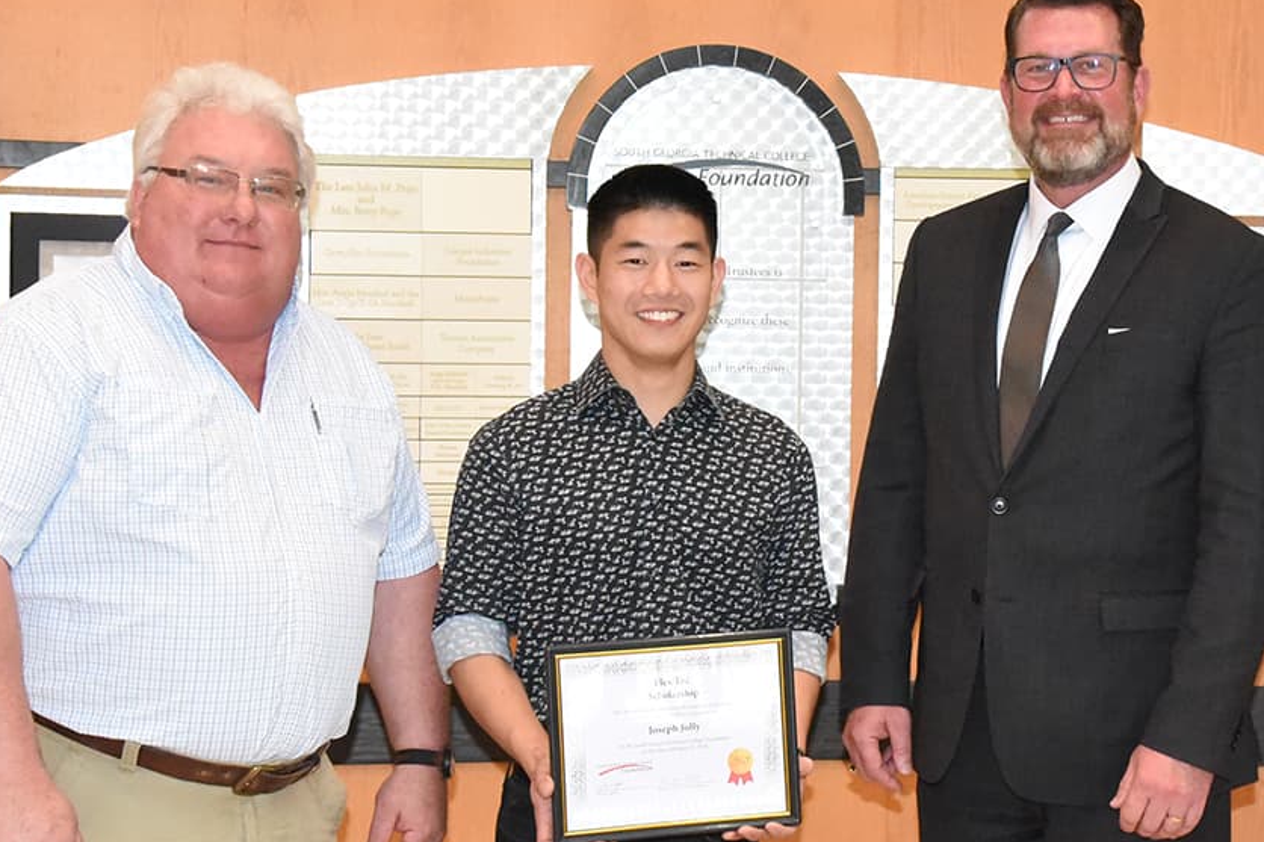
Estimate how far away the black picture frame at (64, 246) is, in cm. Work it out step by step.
Endpoints: (7, 229), (123, 229)
True span ≈ 25.7 cm
Span in pixels = 123 - 7 = 116 px
Focal length ≈ 1620 px
Depth = focal length * true span / span in pixels = 1620 * 25.7 / 116 = 358.9 cm
